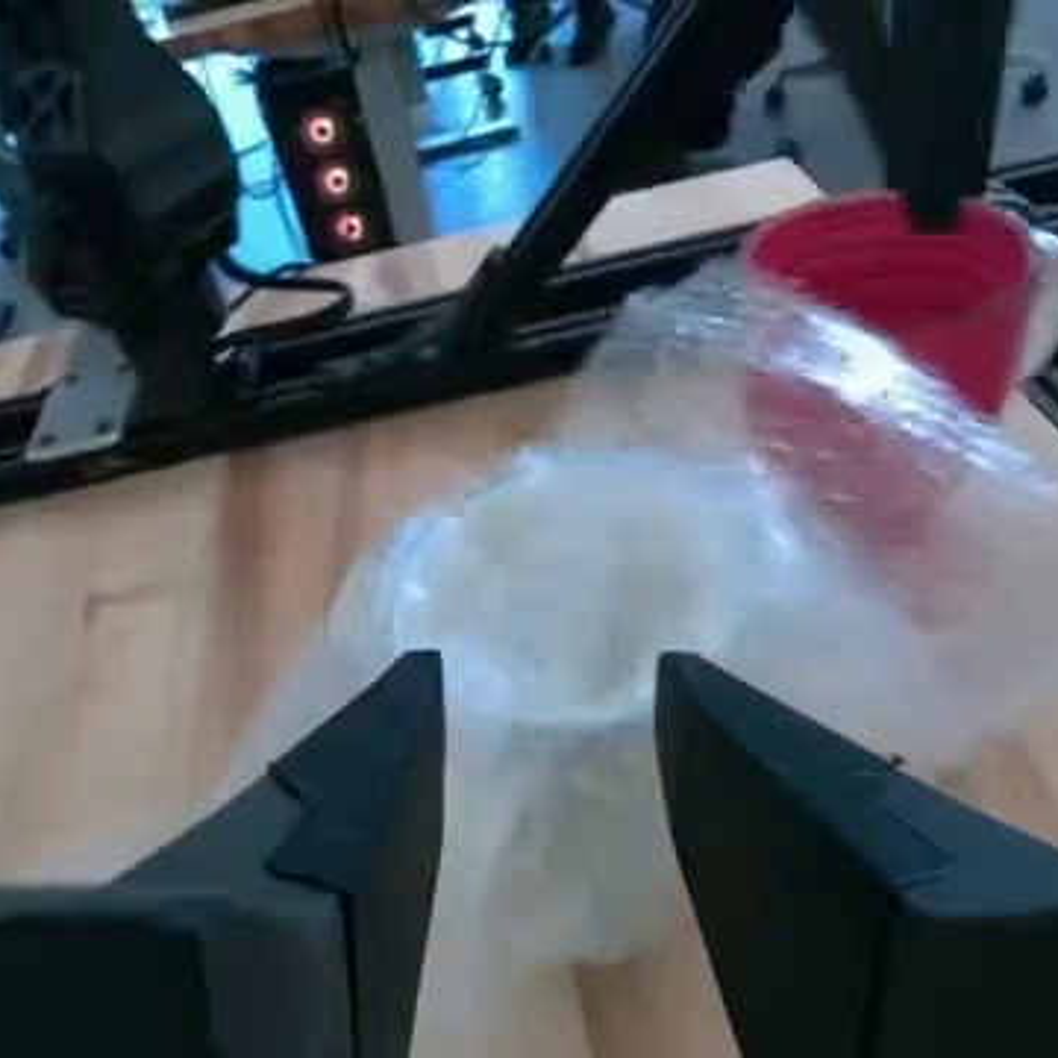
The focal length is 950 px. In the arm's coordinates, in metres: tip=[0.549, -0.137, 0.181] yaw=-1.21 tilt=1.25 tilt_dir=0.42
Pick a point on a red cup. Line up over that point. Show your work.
Red cup: at (900, 280)
Where the gripper would land: below the picture
Error right in the picture ≈ 0.122 m
Error up in the picture ≈ 0.229 m
Picture right, in the arm's axes = (cos(yaw), sin(yaw)) = (cos(-1.21), sin(-1.21)) = (0.353, -0.936)
Picture up, in the arm's axes = (-sin(yaw), cos(yaw)) = (0.936, 0.353)
Move = error right × picture right + error up × picture up = 0.122 × (0.353, -0.936) + 0.229 × (0.936, 0.353) = (0.257, -0.033) m
Goal = tip + move = (0.549, -0.137) + (0.257, -0.033) = (0.806, -0.170) m
Distance to move = √(0.257² + (-0.033)²) = 0.259 m
Lined up to begin with (within 0.02 m)? 0.259 ≥ 0.02, so no
